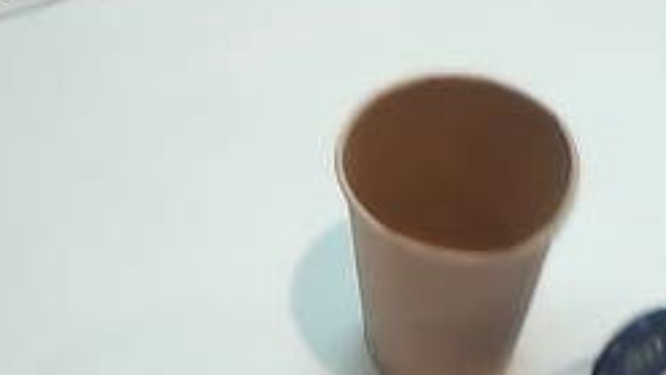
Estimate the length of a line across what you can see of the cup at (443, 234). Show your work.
Physical size ≈ 6.4 cm
Edges: (353, 250), (565, 213)
Size in the image = sqrt((565 - 353)^2 + (250 - 213)^2) = 215 px
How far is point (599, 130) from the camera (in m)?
0.50
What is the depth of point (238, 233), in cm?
46.1
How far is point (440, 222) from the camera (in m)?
0.42
